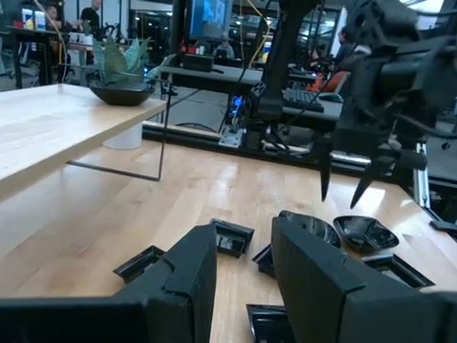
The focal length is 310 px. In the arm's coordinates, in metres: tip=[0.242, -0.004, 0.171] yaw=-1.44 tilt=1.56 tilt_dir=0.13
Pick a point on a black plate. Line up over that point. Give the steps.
Black plate: pixel (367, 234)
Spot straight below the gripper: below the picture
Gap right in the picture ~ 0.239 m
Gap up in the picture ~ 0.293 m
Picture right, in the arm's axes = (cos(yaw), sin(yaw)) = (cos(-1.44), sin(-1.44)) = (0.130, -0.991)
Picture up, in the arm's axes = (-sin(yaw), cos(yaw)) = (0.991, 0.130)
Move = gap right * picture right + gap up * picture up = 0.239 * (0.130, -0.991) + 0.293 * (0.991, 0.130) = (0.321, -0.199) m
Goal = tip + move = (0.242, -0.004) + (0.321, -0.199) = (0.563, -0.203) m
Distance to move = sqrt(0.321**2 + (-0.199)**2) = 0.378 m
Lined up before the move (within 0.02 m)? 0.378 >= 0.02, so no
